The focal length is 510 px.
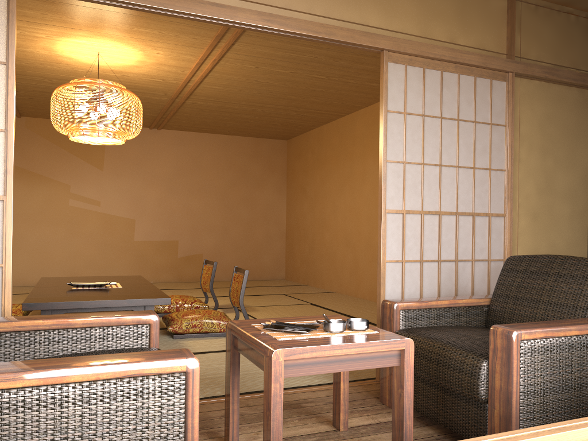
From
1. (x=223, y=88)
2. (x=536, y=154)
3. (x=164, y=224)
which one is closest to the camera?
(x=536, y=154)

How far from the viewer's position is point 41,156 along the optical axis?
299 inches

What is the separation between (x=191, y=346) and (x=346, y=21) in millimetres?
2483

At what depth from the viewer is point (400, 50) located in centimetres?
299

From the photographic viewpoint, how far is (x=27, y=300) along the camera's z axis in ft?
11.8

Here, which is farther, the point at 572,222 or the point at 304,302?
the point at 304,302

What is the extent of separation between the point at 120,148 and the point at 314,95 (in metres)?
3.57

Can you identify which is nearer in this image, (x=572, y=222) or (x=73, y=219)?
(x=572, y=222)

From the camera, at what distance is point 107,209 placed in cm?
796

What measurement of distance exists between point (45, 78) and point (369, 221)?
4111mm

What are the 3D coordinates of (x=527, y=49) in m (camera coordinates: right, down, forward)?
(1.60, -1.24, 3.49)

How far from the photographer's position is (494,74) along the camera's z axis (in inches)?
130

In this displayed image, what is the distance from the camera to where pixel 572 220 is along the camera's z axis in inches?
144

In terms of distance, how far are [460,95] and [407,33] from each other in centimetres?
174

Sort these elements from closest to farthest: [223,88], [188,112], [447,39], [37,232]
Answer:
[447,39] < [223,88] < [188,112] < [37,232]

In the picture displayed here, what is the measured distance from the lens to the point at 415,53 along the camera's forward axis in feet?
9.93

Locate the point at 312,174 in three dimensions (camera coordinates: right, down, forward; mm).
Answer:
(289, -893, 8141)

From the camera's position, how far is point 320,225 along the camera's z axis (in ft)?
25.7

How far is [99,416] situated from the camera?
1281 mm

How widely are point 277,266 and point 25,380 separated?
787 cm

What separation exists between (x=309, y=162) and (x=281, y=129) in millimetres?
696

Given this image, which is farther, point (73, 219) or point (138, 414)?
point (73, 219)

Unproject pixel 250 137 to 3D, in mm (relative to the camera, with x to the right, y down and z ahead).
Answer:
(-765, -1623, 8867)
